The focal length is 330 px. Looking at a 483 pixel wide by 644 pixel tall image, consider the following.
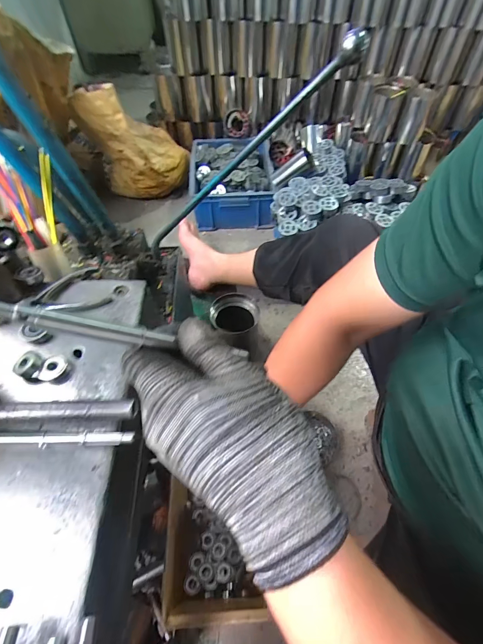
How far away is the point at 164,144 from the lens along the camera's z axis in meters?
1.337

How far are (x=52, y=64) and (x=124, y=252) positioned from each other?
27.79 inches

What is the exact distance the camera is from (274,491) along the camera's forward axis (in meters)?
0.162

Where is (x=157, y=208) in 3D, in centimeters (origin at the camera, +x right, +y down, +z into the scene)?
(-33.3, -44.9, 134.1)

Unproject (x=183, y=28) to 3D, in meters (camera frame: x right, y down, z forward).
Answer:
(-0.197, -1.001, 1.161)

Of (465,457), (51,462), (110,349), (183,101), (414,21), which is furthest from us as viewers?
(183,101)

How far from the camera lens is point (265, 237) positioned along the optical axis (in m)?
1.213

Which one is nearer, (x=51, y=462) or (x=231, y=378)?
(x=231, y=378)

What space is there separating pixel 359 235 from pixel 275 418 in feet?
1.890

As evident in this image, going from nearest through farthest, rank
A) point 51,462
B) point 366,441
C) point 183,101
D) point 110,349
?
point 51,462 → point 110,349 → point 366,441 → point 183,101

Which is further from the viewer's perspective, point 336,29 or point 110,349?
point 336,29

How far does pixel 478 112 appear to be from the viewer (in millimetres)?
1407

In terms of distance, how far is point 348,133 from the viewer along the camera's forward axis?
1.255 metres

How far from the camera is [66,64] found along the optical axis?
3.078 feet

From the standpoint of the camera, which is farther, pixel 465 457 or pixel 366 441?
pixel 366 441

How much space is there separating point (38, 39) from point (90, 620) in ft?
3.868

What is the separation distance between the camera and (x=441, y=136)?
1.436m

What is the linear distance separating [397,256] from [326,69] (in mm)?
227

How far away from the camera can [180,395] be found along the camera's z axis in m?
0.175

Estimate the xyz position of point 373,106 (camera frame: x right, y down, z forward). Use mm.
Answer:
(449, -729, 1130)

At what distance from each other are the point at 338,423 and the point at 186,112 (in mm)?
1564

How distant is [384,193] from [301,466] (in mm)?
1038

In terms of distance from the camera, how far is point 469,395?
0.290 m
